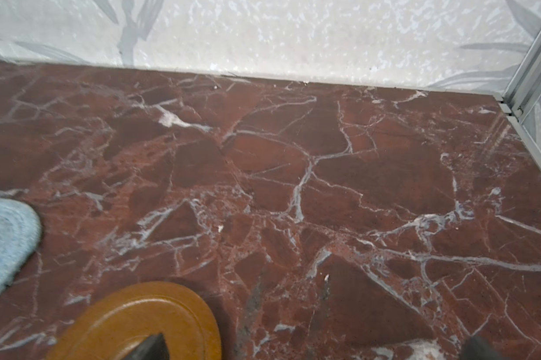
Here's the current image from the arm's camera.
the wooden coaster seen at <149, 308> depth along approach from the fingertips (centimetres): 8.9
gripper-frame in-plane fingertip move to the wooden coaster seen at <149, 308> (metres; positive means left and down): (+0.110, +0.083)
